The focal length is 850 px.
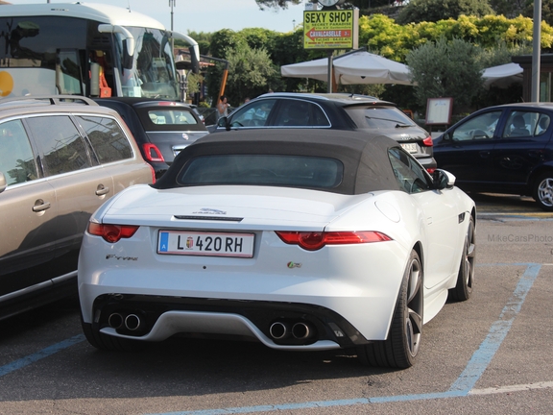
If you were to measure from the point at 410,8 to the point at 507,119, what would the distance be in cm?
6761

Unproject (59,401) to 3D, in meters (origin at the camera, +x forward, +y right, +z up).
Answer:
(4.44, -1.13, -1.01)

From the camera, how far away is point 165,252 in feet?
15.1

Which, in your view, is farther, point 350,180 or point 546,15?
point 546,15

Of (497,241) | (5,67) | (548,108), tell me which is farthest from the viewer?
(5,67)

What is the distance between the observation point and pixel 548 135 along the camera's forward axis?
13.1 m

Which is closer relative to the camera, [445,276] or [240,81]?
[445,276]

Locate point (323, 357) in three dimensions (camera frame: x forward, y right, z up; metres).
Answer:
(5.26, 0.29, -0.93)

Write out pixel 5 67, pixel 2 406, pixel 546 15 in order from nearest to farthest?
pixel 2 406
pixel 5 67
pixel 546 15

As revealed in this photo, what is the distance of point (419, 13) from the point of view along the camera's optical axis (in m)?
77.0

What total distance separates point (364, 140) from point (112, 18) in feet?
50.9

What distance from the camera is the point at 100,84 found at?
19.9 metres

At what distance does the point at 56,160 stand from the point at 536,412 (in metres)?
3.87

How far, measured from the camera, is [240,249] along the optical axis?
4524 mm

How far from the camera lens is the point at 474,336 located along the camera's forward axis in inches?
230

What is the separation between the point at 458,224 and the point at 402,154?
751 millimetres

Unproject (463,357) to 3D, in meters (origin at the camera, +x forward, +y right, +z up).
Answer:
(5.28, 1.16, -0.93)

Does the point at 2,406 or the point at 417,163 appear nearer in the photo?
the point at 2,406

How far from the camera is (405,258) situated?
4784 mm

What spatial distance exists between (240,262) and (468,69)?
1007 inches

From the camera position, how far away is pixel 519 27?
55451mm

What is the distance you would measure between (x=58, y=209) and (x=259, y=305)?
2.29m

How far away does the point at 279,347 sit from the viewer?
180 inches
